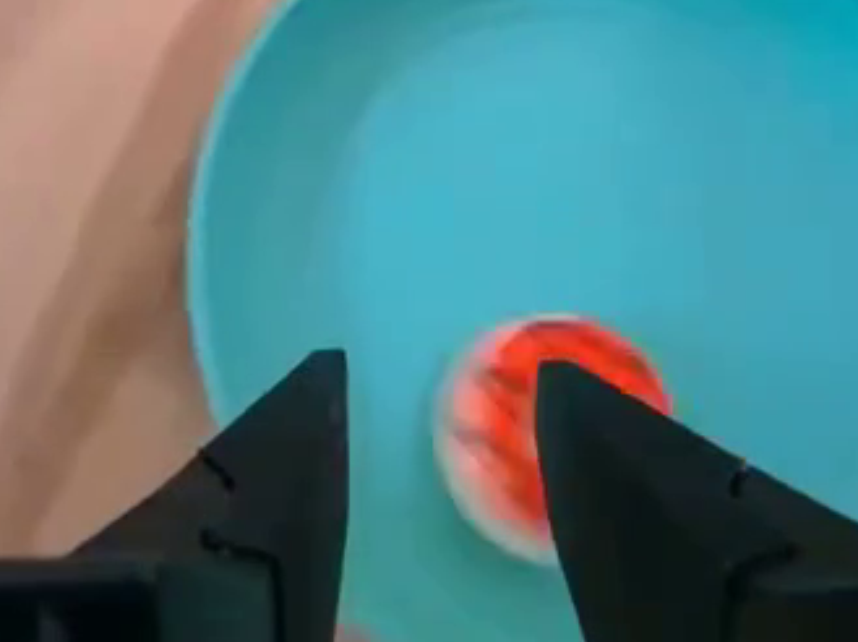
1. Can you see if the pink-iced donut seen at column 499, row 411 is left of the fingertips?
no
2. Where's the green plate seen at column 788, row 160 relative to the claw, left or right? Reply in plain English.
To grasp the green plate seen at column 788, row 160, the jaws have to slide right.
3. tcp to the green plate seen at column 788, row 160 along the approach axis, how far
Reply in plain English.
The approach depth from the fingertips to the green plate seen at column 788, row 160 is about 11.3 cm.
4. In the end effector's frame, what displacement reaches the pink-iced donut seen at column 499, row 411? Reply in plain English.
The TCP reaches the pink-iced donut seen at column 499, row 411 after a tool-frame translation of 1.3 cm to the right, 3.0 cm down and 4.6 cm forward.
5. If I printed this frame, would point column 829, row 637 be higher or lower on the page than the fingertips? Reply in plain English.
Point column 829, row 637 is lower in the frame.
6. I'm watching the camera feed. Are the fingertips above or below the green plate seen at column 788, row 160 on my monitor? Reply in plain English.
In the image, the fingertips are below the green plate seen at column 788, row 160.
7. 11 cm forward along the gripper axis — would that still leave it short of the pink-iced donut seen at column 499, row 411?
no
